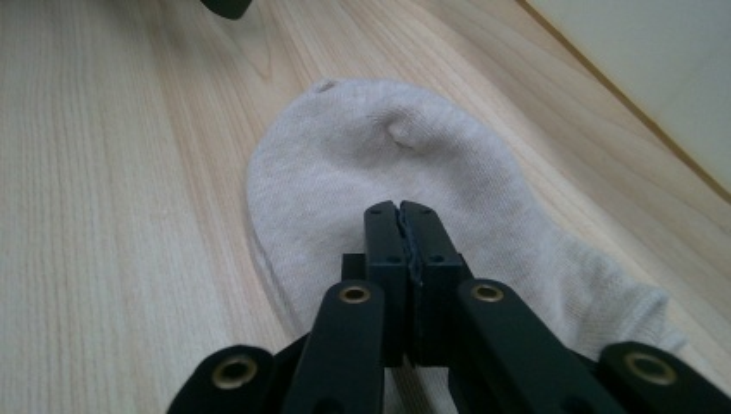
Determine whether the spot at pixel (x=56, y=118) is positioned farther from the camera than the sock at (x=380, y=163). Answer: yes
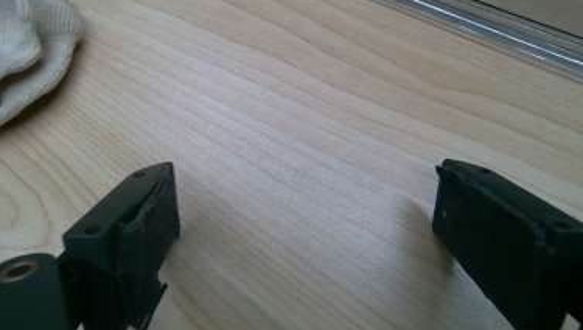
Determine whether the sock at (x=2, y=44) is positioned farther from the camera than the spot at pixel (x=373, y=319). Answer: yes
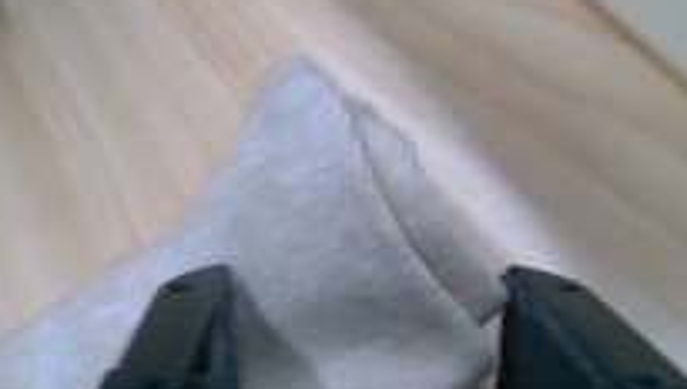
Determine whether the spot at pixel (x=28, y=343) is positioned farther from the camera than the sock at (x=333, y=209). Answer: yes
